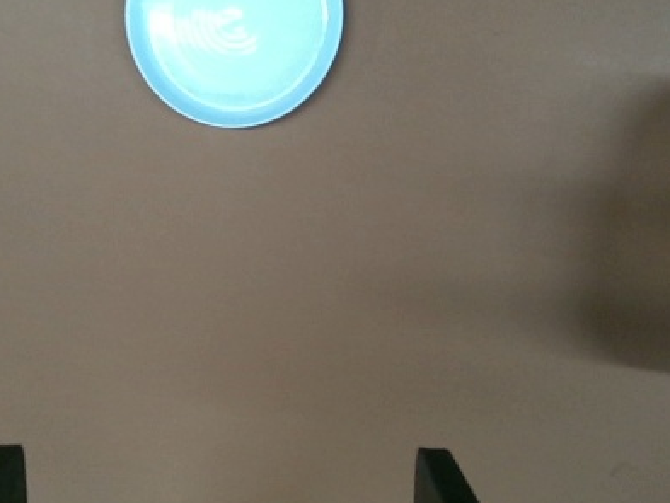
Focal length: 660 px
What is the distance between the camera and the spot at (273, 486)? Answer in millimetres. About 670 mm
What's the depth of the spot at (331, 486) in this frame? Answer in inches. About 26.4 in
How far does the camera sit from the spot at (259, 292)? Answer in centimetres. About 62.2 cm
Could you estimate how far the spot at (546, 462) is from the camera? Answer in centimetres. About 66.2 cm
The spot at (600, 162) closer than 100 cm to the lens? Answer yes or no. Yes
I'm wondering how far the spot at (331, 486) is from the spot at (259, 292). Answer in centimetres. About 21.4 cm
